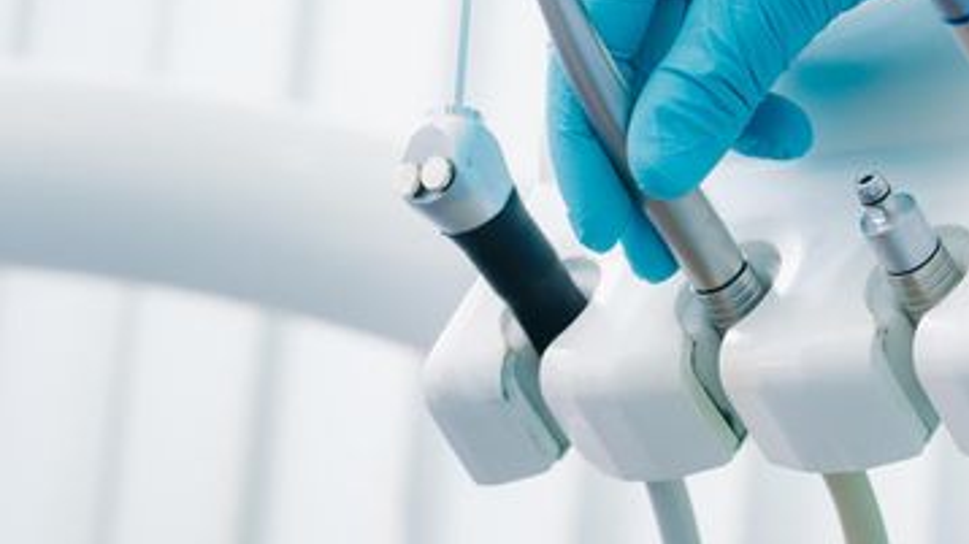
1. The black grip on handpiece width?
2.2 centimetres.
